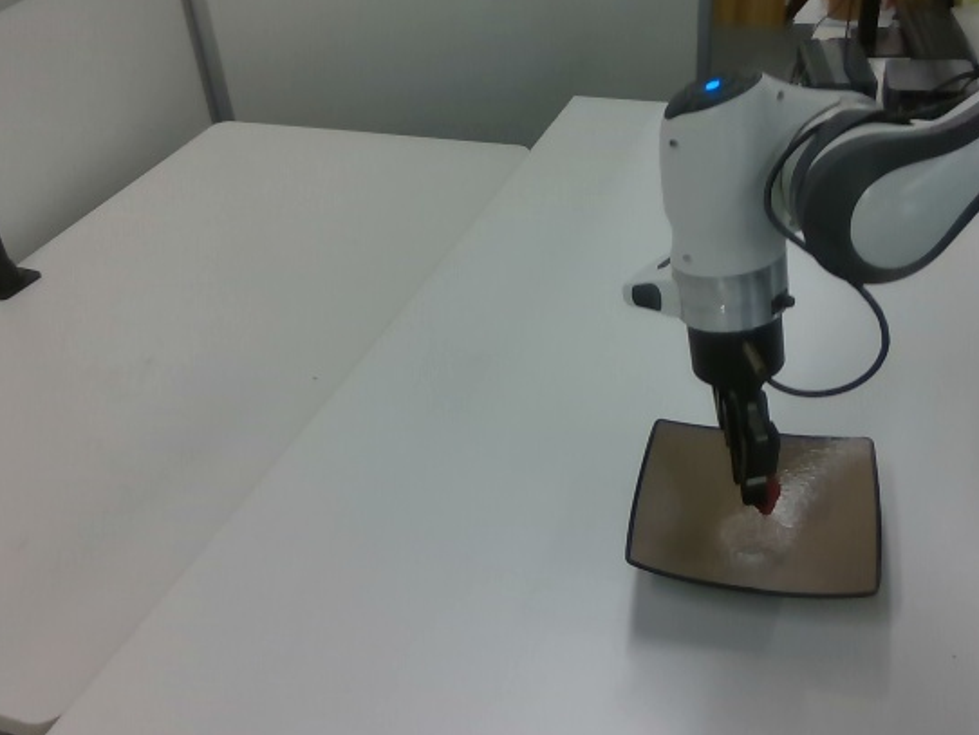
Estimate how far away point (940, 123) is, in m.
0.714
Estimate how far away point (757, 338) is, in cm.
85.2
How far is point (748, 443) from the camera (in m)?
0.867
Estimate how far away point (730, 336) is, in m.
0.866
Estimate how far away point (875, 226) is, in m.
0.709
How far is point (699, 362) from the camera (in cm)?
88.3
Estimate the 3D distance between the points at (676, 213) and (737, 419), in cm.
18.6
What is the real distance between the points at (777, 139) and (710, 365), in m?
0.184
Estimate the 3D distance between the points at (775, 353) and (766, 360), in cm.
1.1
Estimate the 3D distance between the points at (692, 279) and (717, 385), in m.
0.097
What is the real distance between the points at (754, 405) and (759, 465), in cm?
5.6
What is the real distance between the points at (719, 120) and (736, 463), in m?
0.331
